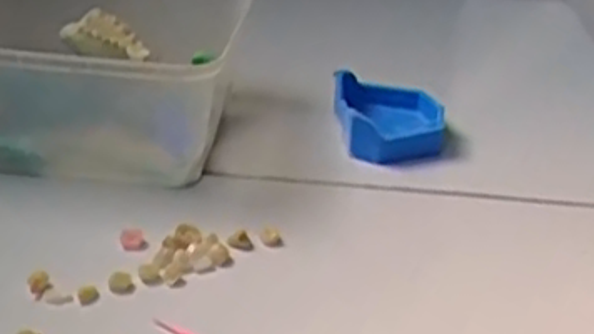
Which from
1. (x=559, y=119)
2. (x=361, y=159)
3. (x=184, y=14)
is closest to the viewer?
(x=361, y=159)

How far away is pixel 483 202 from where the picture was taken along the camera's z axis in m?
0.494

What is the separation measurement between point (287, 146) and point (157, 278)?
6.75 inches

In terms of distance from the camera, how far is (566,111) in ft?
3.366

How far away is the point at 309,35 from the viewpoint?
42.58 inches

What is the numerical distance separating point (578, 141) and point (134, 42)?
25.33 inches

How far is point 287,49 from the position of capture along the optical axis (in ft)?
3.637

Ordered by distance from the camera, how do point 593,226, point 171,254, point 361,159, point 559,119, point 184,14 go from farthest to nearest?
point 559,119, point 184,14, point 361,159, point 593,226, point 171,254

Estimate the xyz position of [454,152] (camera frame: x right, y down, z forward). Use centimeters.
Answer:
(9.4, -0.8, 55.6)

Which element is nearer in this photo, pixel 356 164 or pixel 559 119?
pixel 356 164

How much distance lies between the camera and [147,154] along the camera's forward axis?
1.609 ft

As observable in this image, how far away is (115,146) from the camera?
49.6cm

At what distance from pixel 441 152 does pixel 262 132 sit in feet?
0.362

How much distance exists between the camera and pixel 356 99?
1.905 ft

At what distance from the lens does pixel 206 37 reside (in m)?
0.589

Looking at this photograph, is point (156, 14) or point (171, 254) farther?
point (156, 14)

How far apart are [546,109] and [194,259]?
0.693 meters

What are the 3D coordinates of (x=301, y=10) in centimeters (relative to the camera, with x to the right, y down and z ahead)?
(0.5, -17.4, 104.6)

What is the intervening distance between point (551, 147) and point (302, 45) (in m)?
0.315

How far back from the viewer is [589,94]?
38.40 inches

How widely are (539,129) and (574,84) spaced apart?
0.098m

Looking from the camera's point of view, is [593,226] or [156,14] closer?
[593,226]

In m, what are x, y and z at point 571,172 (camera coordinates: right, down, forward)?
(0.329, 0.007, 1.112)
